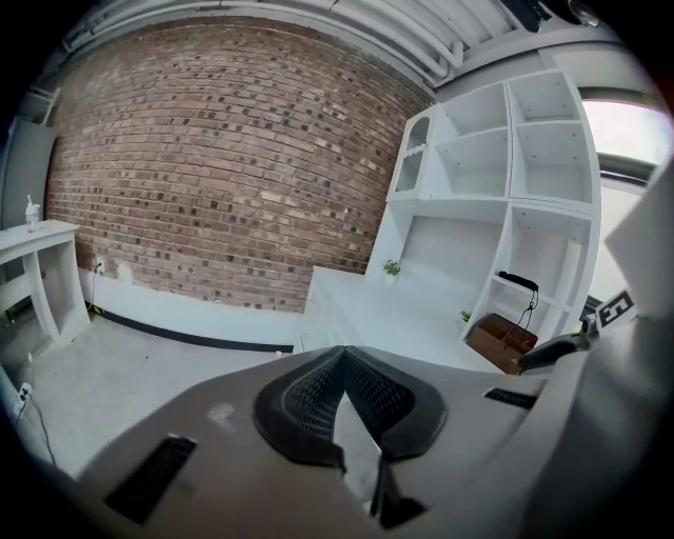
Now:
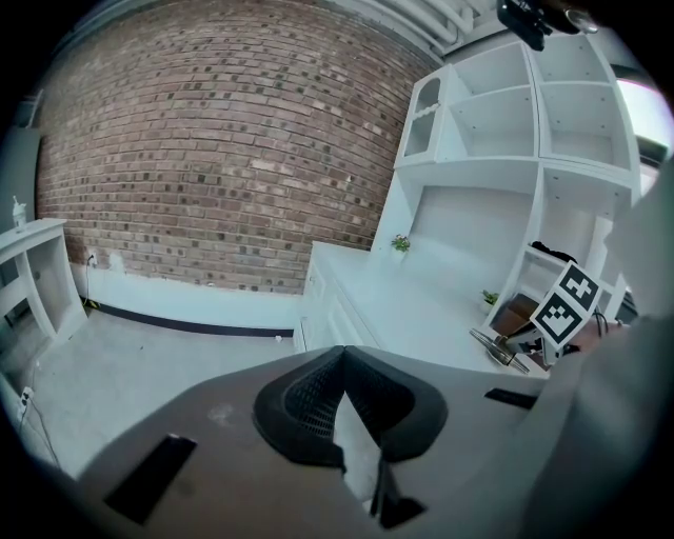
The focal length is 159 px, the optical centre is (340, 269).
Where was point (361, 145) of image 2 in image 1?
[358, 180]
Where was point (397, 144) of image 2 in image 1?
[390, 178]
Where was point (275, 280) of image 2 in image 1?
[277, 299]
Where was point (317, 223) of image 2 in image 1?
[318, 249]
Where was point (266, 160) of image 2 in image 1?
[274, 192]
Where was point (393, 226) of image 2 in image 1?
[385, 253]
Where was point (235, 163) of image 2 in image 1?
[245, 193]
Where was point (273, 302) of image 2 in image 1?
[275, 319]
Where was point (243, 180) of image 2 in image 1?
[253, 209]
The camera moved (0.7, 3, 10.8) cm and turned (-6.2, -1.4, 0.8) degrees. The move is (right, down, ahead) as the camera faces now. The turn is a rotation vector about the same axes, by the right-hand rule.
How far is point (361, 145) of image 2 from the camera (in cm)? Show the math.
Same point in image 1: (358, 180)
Lens distortion: too large to triangulate
Estimated depth ≈ 78.3 cm
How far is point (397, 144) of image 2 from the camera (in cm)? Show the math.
Same point in image 1: (390, 178)
Lens distortion: too large to triangulate
Estimated depth ≈ 83.6 cm
